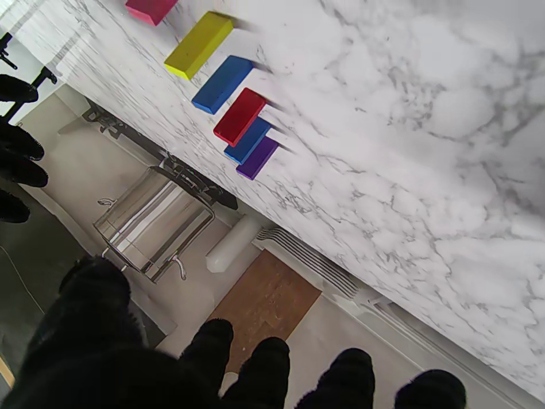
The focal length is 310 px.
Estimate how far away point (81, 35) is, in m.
0.41
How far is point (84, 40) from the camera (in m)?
0.43
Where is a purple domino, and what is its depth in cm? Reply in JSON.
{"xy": [264, 148], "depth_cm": 29.7}
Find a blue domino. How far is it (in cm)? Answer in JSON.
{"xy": [221, 85], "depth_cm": 21.3}
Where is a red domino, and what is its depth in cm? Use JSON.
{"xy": [241, 114], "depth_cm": 24.4}
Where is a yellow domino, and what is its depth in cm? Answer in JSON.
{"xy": [211, 30], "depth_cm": 18.5}
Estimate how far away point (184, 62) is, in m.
0.18
